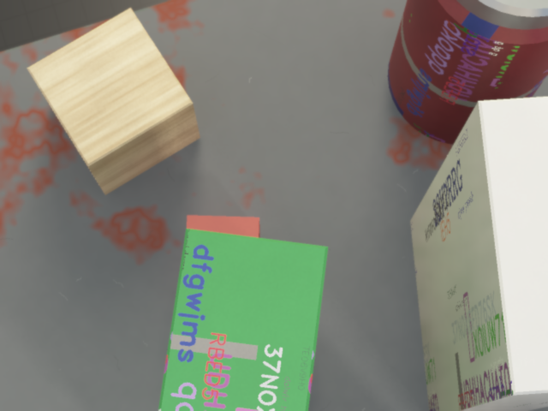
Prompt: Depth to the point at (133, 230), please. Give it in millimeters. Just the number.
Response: 505

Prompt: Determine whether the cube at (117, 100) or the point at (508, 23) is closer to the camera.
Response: point at (508, 23)

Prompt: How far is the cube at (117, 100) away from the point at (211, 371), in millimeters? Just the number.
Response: 182

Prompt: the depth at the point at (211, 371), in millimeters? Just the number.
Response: 315

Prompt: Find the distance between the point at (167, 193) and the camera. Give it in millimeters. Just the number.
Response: 509

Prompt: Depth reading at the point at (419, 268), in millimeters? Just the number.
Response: 487

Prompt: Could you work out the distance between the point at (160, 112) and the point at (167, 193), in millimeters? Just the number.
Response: 56

